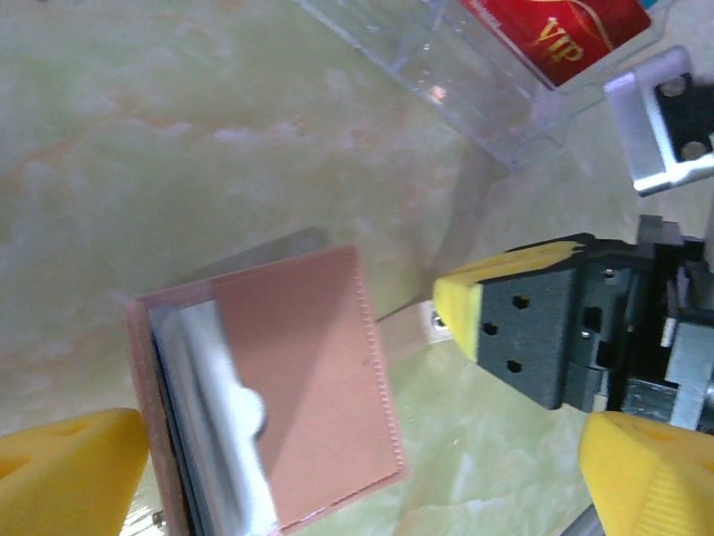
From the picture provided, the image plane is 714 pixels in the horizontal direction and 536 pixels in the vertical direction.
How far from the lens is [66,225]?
0.143 metres

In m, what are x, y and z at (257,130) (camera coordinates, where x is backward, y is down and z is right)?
(-0.180, -0.057, -0.041)

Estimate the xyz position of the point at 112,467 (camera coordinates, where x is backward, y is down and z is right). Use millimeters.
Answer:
(-82, 38, -46)

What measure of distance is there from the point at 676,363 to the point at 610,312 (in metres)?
0.033

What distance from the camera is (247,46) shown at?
7.09 inches

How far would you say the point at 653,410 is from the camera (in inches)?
5.03

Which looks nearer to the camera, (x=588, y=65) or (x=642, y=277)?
(x=642, y=277)

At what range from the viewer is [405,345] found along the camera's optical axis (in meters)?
0.212

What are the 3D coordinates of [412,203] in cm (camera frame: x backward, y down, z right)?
(-22.1, -3.2, 2.8)

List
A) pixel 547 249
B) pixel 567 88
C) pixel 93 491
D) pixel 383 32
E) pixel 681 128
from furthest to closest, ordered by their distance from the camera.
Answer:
pixel 567 88, pixel 383 32, pixel 547 249, pixel 681 128, pixel 93 491

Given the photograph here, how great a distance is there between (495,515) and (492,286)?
14.9cm

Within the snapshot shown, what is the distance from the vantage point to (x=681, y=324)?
4.62 inches

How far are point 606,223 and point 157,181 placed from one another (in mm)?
300

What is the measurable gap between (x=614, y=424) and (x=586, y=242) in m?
0.113

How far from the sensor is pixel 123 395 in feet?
0.485

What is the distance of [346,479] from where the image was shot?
17.4 centimetres

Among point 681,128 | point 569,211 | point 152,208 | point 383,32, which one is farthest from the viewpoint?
point 569,211

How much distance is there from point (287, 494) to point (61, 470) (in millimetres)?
113

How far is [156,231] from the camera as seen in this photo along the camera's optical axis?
0.157m

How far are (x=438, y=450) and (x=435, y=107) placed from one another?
7.02 inches

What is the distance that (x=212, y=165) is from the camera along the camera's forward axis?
169 millimetres

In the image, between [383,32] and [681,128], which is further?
[383,32]

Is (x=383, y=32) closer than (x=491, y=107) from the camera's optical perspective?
Yes
